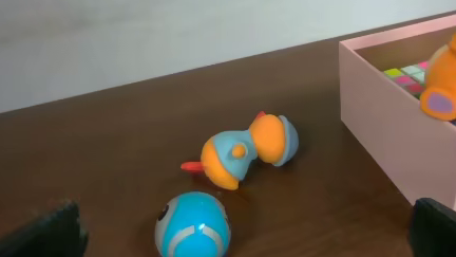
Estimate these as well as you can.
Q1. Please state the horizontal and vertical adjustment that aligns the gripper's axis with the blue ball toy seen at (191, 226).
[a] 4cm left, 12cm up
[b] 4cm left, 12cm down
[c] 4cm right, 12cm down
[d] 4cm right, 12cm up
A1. b

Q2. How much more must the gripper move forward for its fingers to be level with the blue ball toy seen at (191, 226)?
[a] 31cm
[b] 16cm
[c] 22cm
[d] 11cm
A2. d

